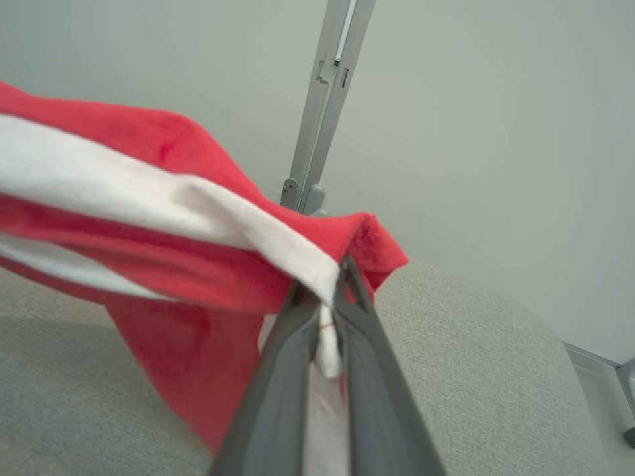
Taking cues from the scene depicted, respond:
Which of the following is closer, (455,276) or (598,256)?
(455,276)

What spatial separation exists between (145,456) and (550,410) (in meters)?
0.392

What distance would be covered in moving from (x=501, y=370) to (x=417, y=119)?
469mm

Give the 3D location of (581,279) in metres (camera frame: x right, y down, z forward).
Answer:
(0.599, 0.096, 0.729)

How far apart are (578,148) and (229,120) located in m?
0.698

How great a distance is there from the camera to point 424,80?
591 millimetres

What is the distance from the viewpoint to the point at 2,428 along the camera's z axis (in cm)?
20.2

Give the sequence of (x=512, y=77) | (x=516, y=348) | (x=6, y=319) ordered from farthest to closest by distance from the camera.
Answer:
(x=512, y=77) → (x=516, y=348) → (x=6, y=319)

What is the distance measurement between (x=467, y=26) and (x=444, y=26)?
0.038 m

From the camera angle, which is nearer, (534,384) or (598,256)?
(534,384)

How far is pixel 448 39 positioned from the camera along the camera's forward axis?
54.4 centimetres

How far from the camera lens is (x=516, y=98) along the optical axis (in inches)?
22.28

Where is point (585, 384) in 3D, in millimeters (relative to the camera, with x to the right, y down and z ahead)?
(729, 399, 865)

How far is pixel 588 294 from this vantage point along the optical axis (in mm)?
745

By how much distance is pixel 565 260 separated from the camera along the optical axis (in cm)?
71.2

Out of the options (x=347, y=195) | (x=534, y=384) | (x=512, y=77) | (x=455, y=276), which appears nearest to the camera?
(x=534, y=384)

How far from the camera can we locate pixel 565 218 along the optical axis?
660 mm

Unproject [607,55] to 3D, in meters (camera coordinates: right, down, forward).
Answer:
(0.459, -0.289, 0.495)

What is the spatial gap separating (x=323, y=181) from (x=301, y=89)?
0.693ft

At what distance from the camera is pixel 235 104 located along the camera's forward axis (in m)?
0.705

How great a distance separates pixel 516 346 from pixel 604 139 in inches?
17.21

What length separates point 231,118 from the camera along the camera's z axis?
0.726 metres
